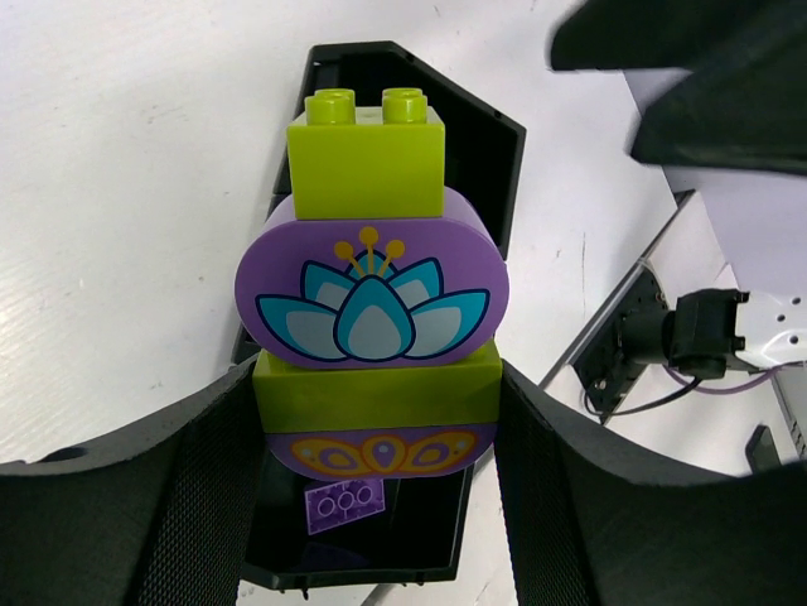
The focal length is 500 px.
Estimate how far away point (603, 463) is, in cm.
7.4
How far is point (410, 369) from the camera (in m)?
0.123
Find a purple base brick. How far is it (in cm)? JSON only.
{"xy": [341, 504], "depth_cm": 36.5}
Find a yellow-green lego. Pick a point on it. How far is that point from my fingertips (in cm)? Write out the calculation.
Where the fingertips would meet: pixel (382, 365), depth ≈ 14.9 cm
Yellow-green lego: pixel (362, 163), depth ≈ 10.1 cm
Forward = object depth - fingertip depth = 10.1 - 14.9 = -4.8 cm
Right of the fingertips ≈ -0.2 cm
Down from the fingertips ≈ -4.7 cm
Distance = sqrt(forward^2 + right^2 + down^2) = sqrt((-4.8)^2 + (-0.2)^2 + (-4.7)^2) = 6.7 cm
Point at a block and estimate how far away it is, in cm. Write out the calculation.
Pixel: (346, 293)
Opposite edges: (236, 290), (506, 272)
Apparent span = sqrt((506 - 236)^2 + (290 - 272)^2) = 271 px
Actual span ≈ 6.1 cm
Distance = focal length * actual span / apparent span = 500 * 6.1 / 271 = 11.3 cm
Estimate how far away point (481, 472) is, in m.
0.468
